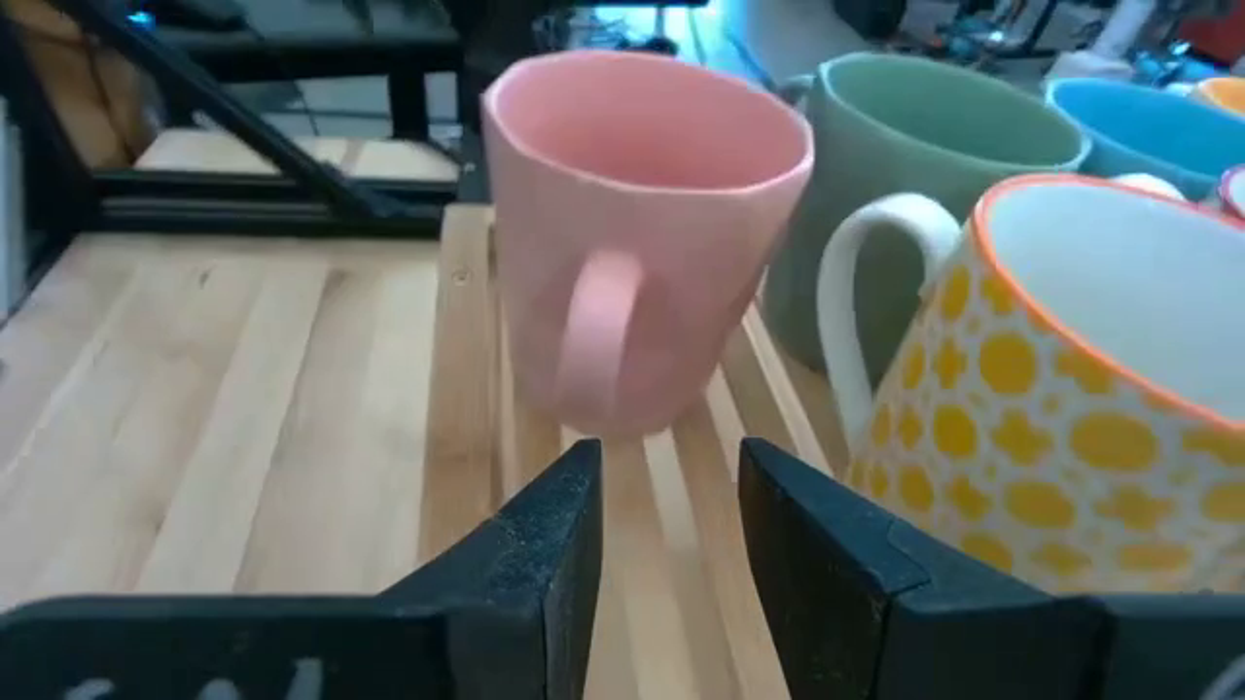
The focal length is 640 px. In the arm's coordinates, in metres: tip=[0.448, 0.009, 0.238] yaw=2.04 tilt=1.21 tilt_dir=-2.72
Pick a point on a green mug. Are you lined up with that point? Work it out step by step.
Green mug: pixel (930, 109)
Going straight down, the gripper lands at: (623, 662)
Gap right in the image: about 0.109 m
Gap up in the image: about 0.177 m
Image right, in the arm's axes = (cos(yaw), sin(yaw)) = (cos(2.04), sin(2.04)) = (-0.452, 0.892)
Image up, in the arm's axes = (-sin(yaw), cos(yaw)) = (-0.892, -0.452)
Move = gap right * image right + gap up * image up = 0.109 * (-0.452, 0.892) + 0.177 * (-0.892, -0.452) = (-0.207, 0.017) m
New position = tip + move = (0.448, 0.009) + (-0.207, 0.017) = (0.241, 0.026) m
Distance to move = sqrt((-0.207)^2 + 0.017^2) = 0.208 m
Lined up (within 0.02 m)? 0.208 >= 0.02, so no
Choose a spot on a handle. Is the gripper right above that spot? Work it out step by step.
Handle: pixel (909, 210)
Going straight down, the gripper lands at: (623, 662)
Gap right in the image: about 0.059 m
Gap up in the image: about 0.072 m
Image right, in the arm's axes = (cos(yaw), sin(yaw)) = (cos(2.04), sin(2.04)) = (-0.452, 0.892)
Image up, in the arm's axes = (-sin(yaw), cos(yaw)) = (-0.892, -0.452)
Move = gap right * image right + gap up * image up = 0.059 * (-0.452, 0.892) + 0.072 * (-0.892, -0.452) = (-0.091, 0.020) m
New position = tip + move = (0.448, 0.009) + (-0.091, 0.020) = (0.357, 0.029) m
Distance to move = sqrt((-0.091)^2 + 0.020^2) = 0.093 m
Lined up (within 0.02 m)? 0.093 >= 0.02, so no
